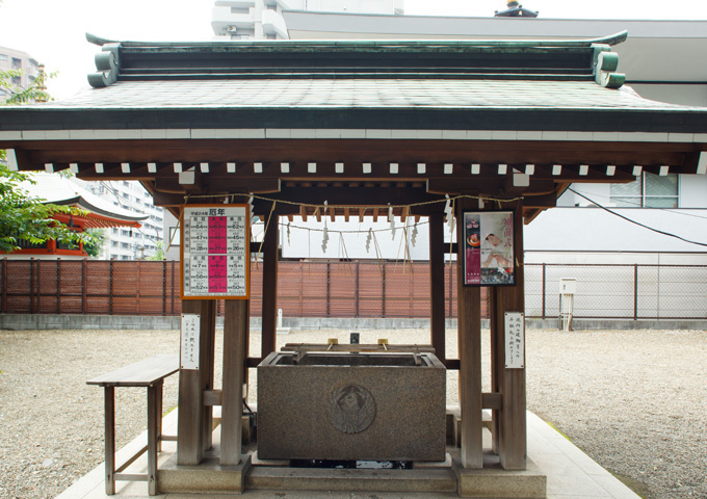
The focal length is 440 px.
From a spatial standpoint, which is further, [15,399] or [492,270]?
[15,399]

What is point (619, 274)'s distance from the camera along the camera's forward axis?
47.6 ft

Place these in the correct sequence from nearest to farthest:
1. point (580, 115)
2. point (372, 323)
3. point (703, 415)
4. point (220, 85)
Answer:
point (580, 115)
point (220, 85)
point (703, 415)
point (372, 323)

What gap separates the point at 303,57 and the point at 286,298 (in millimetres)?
10784

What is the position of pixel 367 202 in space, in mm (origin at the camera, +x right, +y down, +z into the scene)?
(158, -531, 4922)

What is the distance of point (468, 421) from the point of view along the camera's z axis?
12.2ft

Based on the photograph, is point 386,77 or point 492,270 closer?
point 492,270

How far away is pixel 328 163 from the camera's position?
3.58m

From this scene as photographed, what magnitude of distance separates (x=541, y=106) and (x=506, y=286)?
1.54 meters

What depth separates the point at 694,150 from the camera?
3.20 meters

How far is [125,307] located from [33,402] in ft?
27.5

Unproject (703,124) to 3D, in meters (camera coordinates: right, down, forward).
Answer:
(2.39, -0.85, 2.99)

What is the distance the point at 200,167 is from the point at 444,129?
6.48 ft

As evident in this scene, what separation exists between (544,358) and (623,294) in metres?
6.36

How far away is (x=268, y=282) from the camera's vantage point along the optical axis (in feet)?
17.3

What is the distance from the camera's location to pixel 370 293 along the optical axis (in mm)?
14773

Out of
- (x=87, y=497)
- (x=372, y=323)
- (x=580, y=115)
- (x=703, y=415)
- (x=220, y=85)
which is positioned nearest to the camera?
(x=580, y=115)

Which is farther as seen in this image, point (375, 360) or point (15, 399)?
point (15, 399)

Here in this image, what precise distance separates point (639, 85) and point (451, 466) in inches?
643

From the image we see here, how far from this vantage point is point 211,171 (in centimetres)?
377

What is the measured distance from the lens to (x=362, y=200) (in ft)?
16.1

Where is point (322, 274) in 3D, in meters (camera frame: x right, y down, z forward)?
(-1.04, 0.86, 14.88)

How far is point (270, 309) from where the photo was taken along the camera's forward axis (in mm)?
5309
